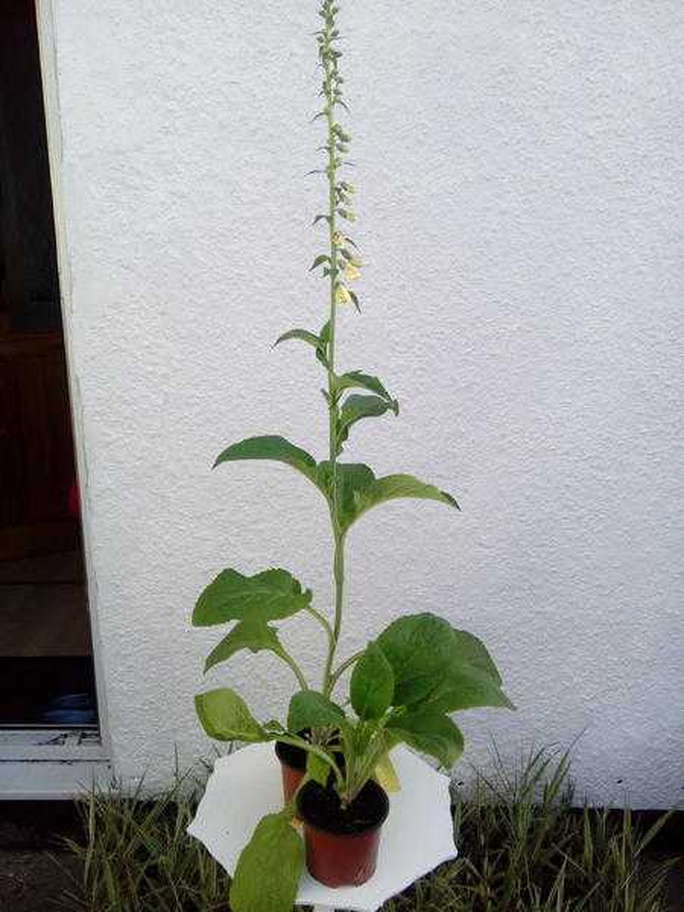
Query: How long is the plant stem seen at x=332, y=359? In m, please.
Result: Around 0.82 m long.
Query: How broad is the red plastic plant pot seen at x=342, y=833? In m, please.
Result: Maybe 0.12 m.
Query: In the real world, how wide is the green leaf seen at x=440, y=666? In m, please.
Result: 0.12 m or so.
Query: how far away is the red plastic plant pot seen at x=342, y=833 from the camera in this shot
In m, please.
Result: Roughly 1.56 m from the viewpoint.
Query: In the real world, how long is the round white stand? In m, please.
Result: Best guess, 0.36 m.
